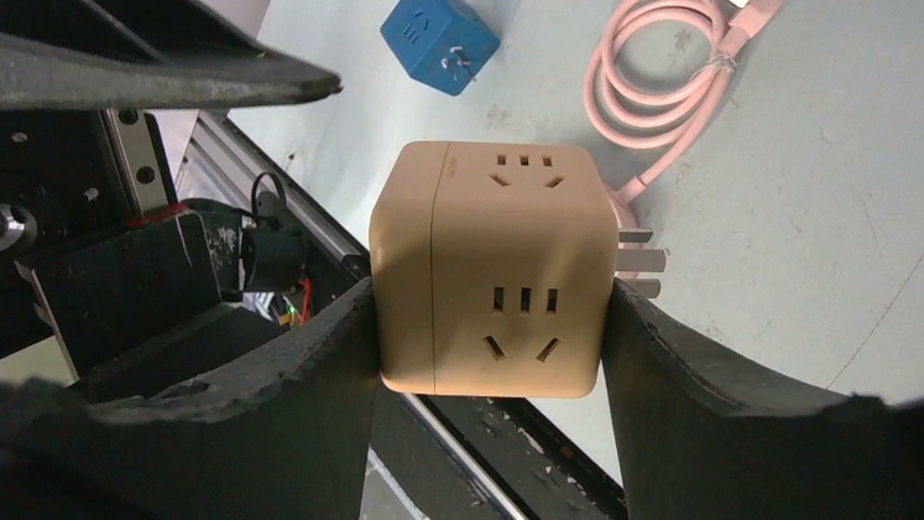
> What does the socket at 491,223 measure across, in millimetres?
55 millimetres
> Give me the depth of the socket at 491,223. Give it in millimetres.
118 millimetres
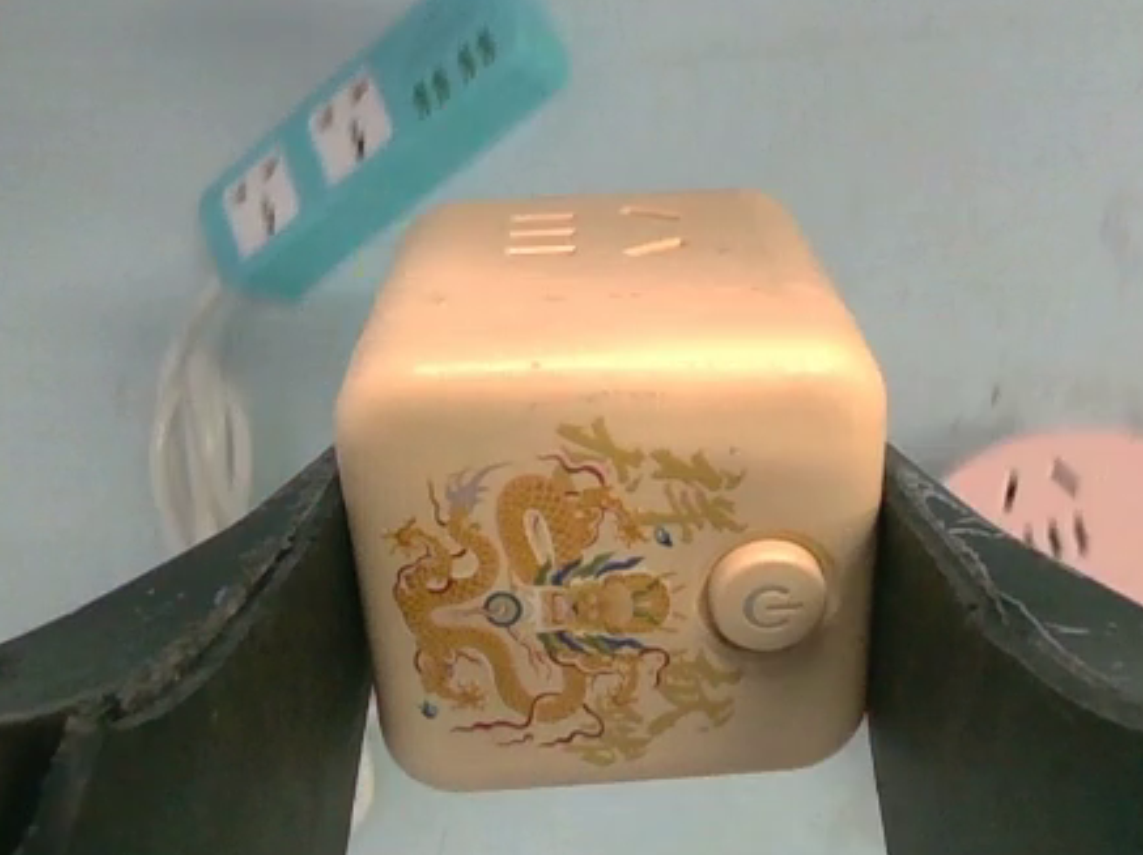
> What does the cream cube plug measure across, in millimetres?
54 millimetres
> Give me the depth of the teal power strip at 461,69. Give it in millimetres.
399 millimetres
